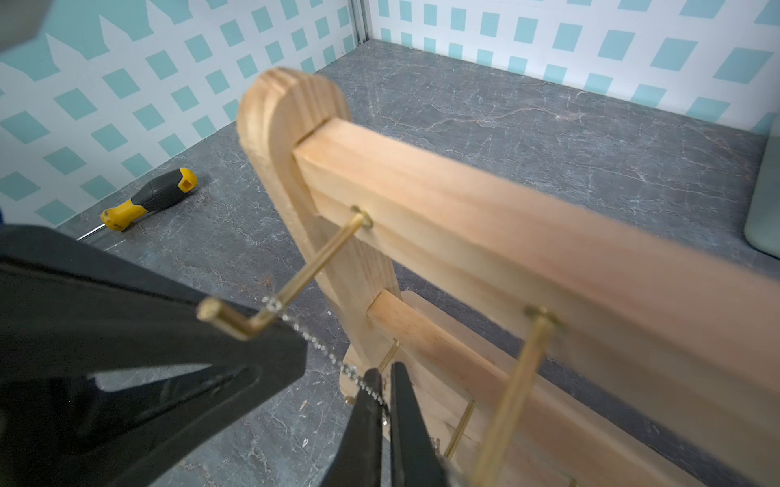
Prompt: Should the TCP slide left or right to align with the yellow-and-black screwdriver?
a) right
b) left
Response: b

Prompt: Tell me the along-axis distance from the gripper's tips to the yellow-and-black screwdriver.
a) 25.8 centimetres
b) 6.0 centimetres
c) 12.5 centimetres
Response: a

